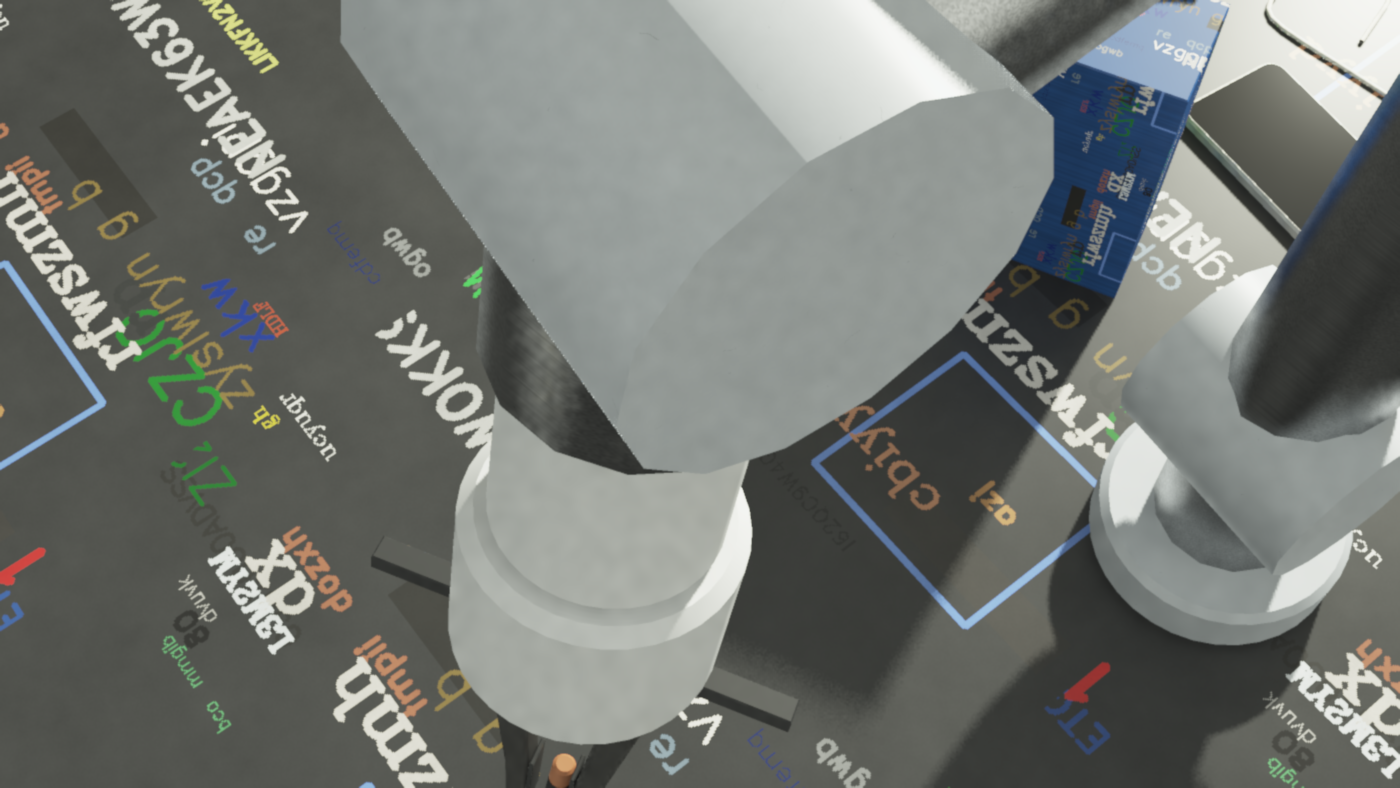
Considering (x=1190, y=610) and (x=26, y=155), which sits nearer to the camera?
(x=1190, y=610)

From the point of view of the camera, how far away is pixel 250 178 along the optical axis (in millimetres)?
976

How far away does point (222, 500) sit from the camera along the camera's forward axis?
0.872 metres

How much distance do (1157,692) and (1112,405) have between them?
161 millimetres

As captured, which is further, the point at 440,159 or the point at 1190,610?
the point at 1190,610

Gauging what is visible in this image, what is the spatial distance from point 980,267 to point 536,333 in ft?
0.288

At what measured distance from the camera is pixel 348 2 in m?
0.314

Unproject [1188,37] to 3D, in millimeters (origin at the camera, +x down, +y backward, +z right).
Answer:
(-171, -795, 235)

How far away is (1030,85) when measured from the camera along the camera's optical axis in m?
0.309

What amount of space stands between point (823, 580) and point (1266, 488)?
0.233 meters

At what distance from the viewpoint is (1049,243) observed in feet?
2.989

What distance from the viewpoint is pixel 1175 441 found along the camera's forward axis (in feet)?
2.428

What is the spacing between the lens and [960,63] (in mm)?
270

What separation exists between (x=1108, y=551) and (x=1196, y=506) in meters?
0.063

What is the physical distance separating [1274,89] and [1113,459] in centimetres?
29.3

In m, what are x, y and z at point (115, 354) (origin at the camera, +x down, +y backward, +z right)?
(-0.022, -0.918, -0.324)

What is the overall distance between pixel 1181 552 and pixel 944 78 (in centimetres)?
59.5

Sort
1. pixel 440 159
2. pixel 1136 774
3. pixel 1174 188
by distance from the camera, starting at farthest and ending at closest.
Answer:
1. pixel 1174 188
2. pixel 1136 774
3. pixel 440 159

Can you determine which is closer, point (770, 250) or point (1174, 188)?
point (770, 250)

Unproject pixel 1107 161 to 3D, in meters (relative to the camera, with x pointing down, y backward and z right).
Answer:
(-0.117, -0.835, 0.206)

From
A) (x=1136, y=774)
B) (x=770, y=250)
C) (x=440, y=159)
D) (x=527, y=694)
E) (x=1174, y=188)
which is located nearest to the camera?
(x=770, y=250)

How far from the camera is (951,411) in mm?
892

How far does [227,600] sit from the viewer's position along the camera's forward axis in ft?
2.771
